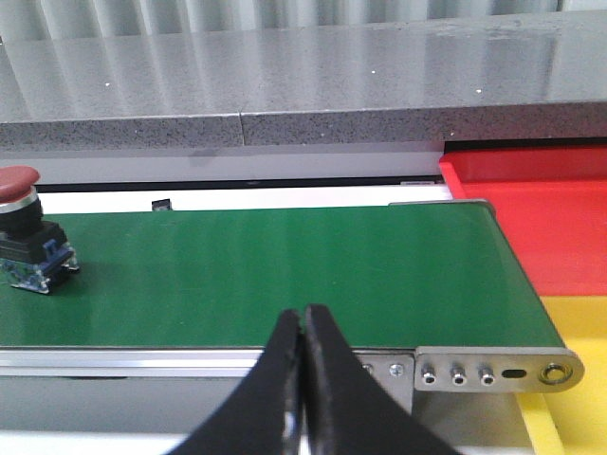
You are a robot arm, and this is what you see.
The sideways and vertical offset from the gripper's axis to the yellow tray located at column 575, row 399 is 0.16 metres right and 0.13 metres down.
The approach-axis offset between the TCP and the red tray located at column 531, row 204 is 0.36 metres.
Measured sideways from the fingers, the position of the red button located at column 26, row 233 is 0.17 metres left.
